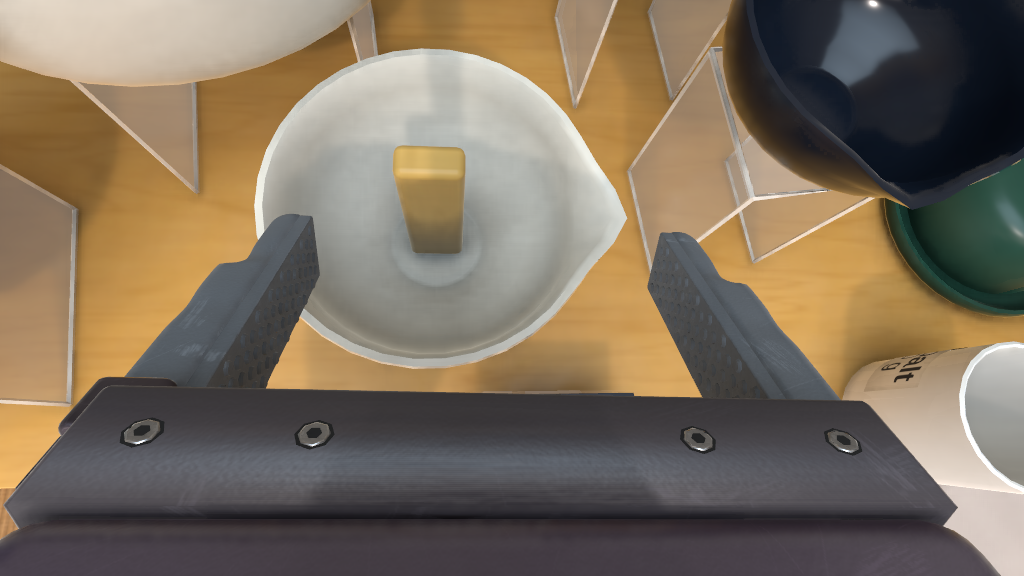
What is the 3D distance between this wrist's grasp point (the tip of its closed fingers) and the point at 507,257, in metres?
0.09

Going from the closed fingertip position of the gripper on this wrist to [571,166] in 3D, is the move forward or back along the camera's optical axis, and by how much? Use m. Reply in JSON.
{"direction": "forward", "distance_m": 0.063}

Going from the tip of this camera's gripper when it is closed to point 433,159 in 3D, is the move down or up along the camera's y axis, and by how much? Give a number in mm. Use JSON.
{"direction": "up", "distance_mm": 32}

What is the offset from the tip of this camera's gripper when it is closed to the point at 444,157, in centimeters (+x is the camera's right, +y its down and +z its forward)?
(-1.5, -3.3, 1.6)

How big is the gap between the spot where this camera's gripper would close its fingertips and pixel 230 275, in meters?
0.07

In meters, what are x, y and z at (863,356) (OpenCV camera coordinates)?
(0.248, 0.048, 0.382)

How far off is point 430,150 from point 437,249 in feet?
0.25

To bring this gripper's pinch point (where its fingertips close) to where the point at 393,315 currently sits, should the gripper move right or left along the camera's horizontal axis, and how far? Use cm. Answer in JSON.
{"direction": "left", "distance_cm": 4.5}

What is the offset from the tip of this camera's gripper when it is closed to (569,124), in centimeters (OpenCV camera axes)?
(3.0, -5.6, 5.6)

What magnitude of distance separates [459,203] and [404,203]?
0.02 metres

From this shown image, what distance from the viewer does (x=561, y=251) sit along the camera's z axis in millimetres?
232

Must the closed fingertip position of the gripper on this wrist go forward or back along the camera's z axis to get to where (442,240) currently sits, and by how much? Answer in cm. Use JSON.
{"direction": "forward", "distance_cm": 7.5}

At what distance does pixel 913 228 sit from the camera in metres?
0.40

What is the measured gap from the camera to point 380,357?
18.9cm

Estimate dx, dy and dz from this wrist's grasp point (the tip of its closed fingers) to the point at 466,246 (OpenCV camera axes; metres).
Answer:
(-0.015, -0.009, 0.098)

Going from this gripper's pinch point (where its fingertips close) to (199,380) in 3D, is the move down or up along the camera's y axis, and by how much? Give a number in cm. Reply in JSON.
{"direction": "down", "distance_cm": 2.7}

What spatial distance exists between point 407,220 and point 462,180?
4.2 centimetres

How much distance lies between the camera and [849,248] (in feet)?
1.32

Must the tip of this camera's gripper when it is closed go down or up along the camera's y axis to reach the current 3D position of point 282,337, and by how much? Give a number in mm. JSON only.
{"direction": "down", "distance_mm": 22}

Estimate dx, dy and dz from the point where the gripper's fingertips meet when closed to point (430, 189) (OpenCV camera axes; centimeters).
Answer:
(-2.1, -2.3, 2.3)
